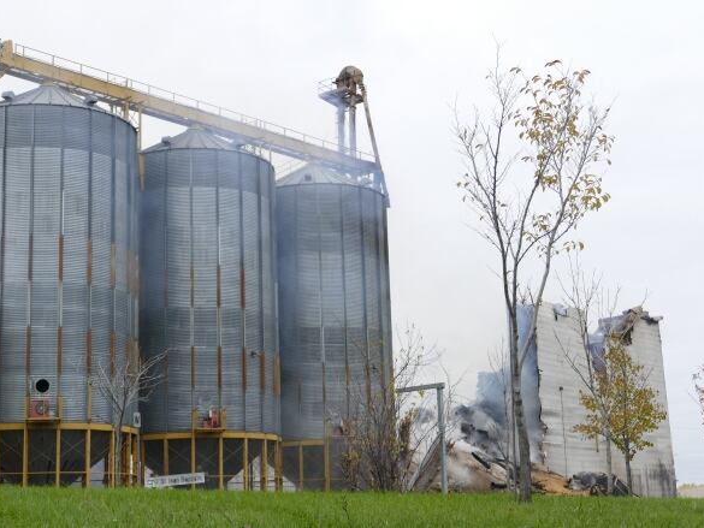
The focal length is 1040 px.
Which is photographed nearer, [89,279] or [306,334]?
[89,279]

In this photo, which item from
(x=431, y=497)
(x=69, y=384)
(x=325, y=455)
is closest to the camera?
(x=431, y=497)

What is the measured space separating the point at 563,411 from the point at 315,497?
55942mm

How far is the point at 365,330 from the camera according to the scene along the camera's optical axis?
6397 centimetres

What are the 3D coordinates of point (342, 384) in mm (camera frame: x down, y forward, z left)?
(7208, 62533, 579)

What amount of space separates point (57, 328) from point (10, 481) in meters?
7.48

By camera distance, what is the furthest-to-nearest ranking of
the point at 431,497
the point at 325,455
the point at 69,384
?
the point at 325,455 > the point at 69,384 > the point at 431,497

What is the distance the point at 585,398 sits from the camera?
168 ft

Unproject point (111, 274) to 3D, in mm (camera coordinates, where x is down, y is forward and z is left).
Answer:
(544, 52191, 12086)

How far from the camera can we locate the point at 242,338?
188 feet

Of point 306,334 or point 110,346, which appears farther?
point 306,334

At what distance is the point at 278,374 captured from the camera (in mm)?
60360

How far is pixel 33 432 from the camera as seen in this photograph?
1932 inches

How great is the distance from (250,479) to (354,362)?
10.6 meters

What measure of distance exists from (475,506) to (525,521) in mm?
3261

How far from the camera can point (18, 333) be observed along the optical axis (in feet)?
163

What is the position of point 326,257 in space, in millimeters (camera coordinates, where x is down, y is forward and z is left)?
(-369, 64169, 1556)

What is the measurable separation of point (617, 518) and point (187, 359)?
4145 cm

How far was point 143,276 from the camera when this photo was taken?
57704 mm

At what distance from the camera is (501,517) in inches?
662

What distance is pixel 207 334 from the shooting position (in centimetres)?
5653

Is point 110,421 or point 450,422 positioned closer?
point 110,421

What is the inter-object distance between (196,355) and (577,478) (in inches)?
1228
